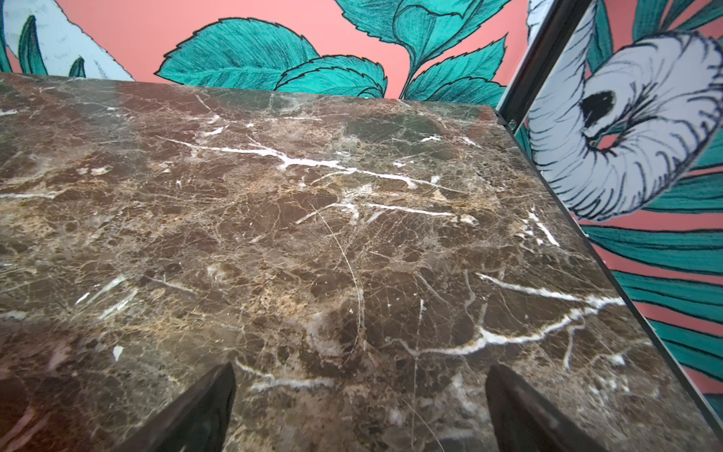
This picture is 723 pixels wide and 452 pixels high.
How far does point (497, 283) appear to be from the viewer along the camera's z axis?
20.2 cm

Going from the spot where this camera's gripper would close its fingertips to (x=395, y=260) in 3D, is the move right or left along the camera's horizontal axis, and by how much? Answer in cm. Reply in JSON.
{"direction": "right", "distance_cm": 3.0}

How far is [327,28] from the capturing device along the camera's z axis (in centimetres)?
33.6

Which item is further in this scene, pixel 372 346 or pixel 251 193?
pixel 251 193

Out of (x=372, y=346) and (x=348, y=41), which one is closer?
(x=372, y=346)

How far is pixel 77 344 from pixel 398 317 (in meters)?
0.198

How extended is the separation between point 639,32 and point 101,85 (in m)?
0.625

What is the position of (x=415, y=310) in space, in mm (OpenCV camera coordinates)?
(41, 54, 182)

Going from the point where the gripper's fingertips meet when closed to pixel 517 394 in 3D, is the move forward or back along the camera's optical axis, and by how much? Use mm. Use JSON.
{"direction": "back", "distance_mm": 18}

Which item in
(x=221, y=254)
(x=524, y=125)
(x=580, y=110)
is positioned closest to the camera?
(x=221, y=254)

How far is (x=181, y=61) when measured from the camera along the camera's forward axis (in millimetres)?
348

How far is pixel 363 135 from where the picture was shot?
31.0cm

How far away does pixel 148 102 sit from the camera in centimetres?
31.2

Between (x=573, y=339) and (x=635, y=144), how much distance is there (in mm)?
223

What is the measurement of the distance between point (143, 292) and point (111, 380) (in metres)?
0.050

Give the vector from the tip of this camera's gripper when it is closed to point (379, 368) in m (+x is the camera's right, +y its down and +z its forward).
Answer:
(0.013, 0.030, 0.062)

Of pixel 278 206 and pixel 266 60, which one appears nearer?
pixel 278 206

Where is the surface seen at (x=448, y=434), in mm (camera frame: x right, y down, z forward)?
(51, 106, 141)

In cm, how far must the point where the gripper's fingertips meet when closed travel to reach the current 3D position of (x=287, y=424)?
7.4

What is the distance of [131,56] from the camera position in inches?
13.56

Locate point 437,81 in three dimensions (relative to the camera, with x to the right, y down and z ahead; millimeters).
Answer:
(124, -215, 392)

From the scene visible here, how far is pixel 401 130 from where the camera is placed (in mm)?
327

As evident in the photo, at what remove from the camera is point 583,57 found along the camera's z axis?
0.314m

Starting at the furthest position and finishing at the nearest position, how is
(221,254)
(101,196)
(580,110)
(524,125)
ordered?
(524,125) > (580,110) > (101,196) > (221,254)

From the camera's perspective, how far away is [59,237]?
0.628 ft

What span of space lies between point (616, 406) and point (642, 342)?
0.196 ft

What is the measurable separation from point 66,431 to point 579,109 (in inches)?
20.70
